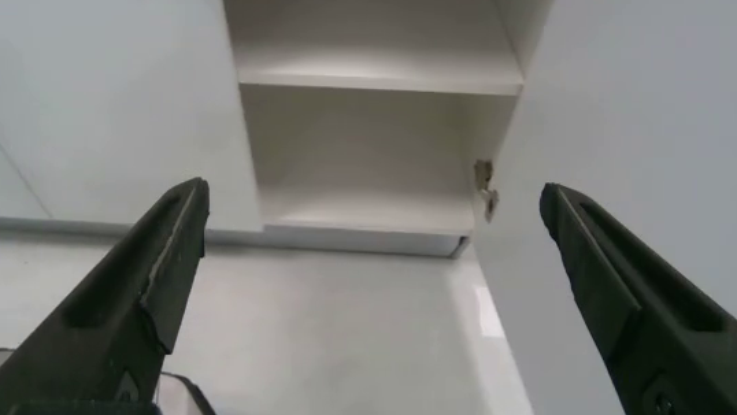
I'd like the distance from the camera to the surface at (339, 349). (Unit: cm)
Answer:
71.1 cm from the camera.
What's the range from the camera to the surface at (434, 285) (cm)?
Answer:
Somewhere near 79.6 cm.
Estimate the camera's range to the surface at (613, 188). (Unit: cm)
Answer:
Somewhere near 40.3 cm.
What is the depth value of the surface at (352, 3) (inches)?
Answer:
The depth is 26.8 in.
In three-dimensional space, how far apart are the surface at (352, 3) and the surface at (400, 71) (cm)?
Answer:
It's about 19.1 cm.
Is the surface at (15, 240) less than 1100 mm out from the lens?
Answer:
Yes.
